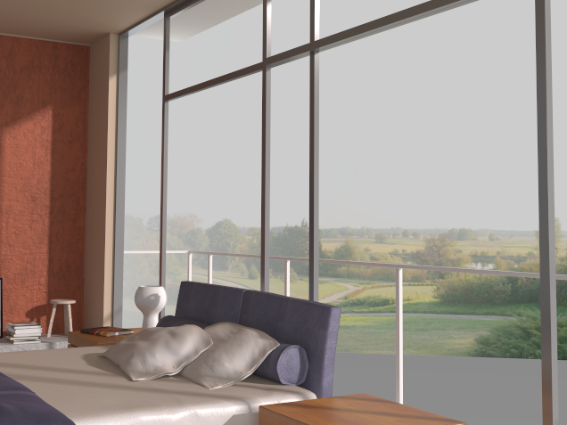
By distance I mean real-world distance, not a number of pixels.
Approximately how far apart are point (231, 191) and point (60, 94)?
16.7m

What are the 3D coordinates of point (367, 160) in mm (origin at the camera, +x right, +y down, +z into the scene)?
(2533, -1566, 23940)

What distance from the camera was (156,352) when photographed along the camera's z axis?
400cm

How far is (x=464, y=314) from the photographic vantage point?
2351cm

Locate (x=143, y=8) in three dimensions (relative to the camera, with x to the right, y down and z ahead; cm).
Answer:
(-118, -173, 656)

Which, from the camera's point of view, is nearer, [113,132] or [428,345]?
[113,132]

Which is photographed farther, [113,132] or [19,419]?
[113,132]

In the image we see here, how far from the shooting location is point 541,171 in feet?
10.8

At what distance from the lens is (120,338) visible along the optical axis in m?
5.30

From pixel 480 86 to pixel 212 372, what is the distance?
21.2 meters

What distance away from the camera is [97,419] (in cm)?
311

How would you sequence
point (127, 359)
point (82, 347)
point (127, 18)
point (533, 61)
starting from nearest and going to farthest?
point (127, 359) < point (82, 347) < point (127, 18) < point (533, 61)

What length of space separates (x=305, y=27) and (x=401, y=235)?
7.03 m

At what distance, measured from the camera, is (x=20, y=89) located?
749cm

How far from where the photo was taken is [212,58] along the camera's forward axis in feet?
80.7

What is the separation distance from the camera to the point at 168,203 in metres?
24.7

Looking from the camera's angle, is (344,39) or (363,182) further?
(363,182)

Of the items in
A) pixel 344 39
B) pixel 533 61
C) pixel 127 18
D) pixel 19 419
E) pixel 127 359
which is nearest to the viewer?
pixel 19 419

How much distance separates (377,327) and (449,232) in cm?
351

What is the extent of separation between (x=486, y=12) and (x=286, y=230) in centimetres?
885

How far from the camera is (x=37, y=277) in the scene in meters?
7.57

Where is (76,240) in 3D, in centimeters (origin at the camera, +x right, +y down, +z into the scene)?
(-206, 27, 778)

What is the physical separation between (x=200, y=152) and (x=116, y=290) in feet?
57.2
